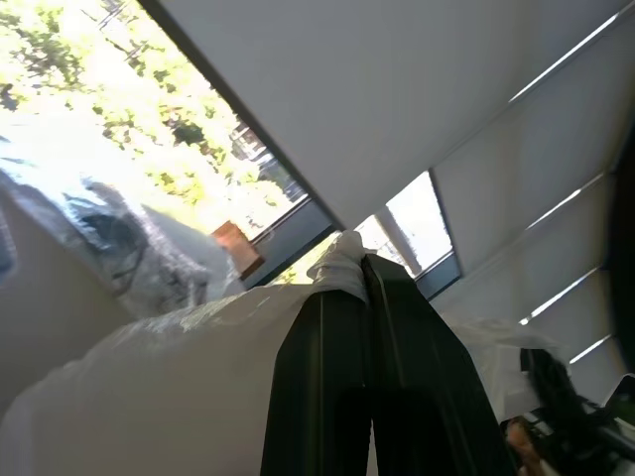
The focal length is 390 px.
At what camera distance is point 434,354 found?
0.217 ft

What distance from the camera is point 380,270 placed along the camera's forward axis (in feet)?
0.282

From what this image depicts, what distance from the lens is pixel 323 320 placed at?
0.073 meters

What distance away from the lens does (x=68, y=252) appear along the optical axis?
1.530 ft

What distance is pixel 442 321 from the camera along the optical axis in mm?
74

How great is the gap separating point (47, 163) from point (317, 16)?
557 mm

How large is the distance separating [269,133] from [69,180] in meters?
0.452

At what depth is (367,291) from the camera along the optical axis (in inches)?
3.33

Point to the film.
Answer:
(199,377)

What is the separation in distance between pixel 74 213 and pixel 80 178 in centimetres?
9.9

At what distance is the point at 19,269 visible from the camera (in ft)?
1.285

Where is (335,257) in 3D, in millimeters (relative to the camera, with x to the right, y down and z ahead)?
(5, 4, 96)

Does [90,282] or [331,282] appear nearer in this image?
[331,282]

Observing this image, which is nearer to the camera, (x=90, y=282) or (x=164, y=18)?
(x=90, y=282)

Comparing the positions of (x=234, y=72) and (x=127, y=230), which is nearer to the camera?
(x=127, y=230)

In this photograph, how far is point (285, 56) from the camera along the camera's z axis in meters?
0.802

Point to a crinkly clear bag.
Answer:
(120,239)

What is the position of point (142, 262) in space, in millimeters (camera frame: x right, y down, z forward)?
(-230, 29, 522)
